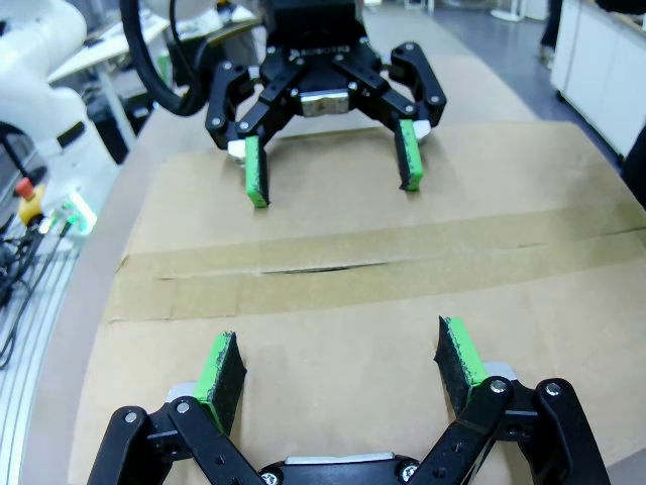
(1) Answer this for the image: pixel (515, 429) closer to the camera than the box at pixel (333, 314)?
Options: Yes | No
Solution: Yes
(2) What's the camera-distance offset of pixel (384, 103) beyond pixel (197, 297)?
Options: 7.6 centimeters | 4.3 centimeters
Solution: 4.3 centimeters
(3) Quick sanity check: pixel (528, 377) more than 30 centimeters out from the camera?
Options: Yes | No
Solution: No
